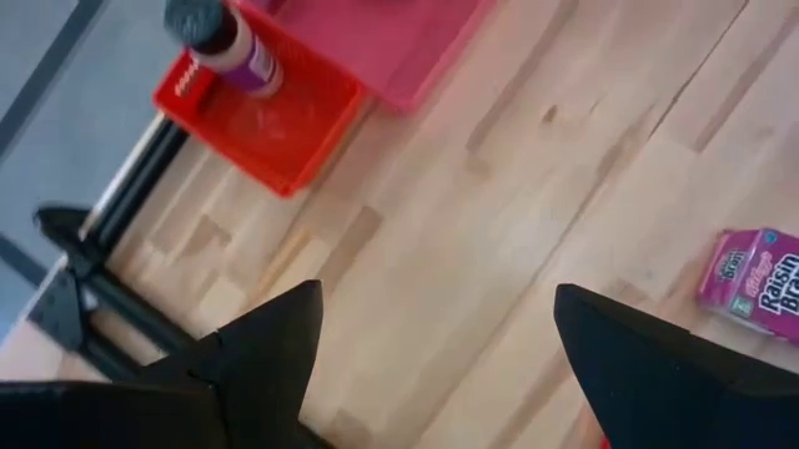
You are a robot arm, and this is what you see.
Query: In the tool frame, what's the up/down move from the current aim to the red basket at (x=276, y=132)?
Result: up 0.4 inches
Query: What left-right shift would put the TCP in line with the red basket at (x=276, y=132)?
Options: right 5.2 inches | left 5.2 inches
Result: left 5.2 inches
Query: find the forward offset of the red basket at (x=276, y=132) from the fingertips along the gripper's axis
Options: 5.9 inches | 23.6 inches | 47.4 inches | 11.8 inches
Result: 11.8 inches
